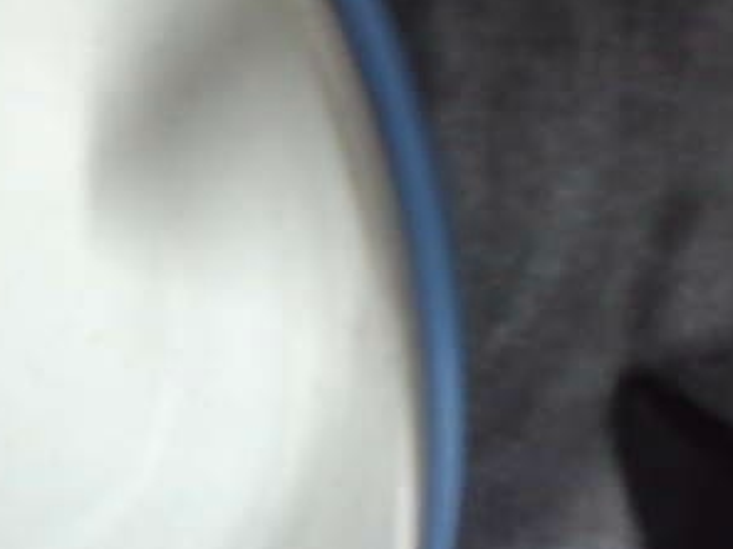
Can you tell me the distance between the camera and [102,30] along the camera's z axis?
135 mm

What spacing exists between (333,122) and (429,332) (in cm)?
3.0

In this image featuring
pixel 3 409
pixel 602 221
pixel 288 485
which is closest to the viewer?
pixel 602 221

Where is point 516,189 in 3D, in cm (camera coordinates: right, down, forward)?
(1.7, -1.0, 12.9)

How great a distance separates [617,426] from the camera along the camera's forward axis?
129 mm

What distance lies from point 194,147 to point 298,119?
18 mm

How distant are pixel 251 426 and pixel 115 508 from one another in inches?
1.31

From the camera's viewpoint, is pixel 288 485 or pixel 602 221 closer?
pixel 602 221

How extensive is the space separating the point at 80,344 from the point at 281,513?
0.037 m

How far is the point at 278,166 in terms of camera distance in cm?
13.2

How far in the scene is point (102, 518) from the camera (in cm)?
17.1

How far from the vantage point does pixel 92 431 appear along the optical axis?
0.165m

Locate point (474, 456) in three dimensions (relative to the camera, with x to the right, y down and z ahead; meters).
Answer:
(0.013, 0.023, 0.149)

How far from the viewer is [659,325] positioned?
0.424ft

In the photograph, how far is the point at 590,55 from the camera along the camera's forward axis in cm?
11.9

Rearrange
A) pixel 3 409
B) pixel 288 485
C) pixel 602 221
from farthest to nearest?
pixel 3 409 → pixel 288 485 → pixel 602 221

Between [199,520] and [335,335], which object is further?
[199,520]

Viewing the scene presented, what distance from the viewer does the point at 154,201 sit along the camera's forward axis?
14.4cm

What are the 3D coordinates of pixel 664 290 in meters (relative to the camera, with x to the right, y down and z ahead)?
(0.032, 0.001, 0.127)

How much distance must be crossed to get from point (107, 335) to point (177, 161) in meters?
0.030

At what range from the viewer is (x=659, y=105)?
0.118 meters
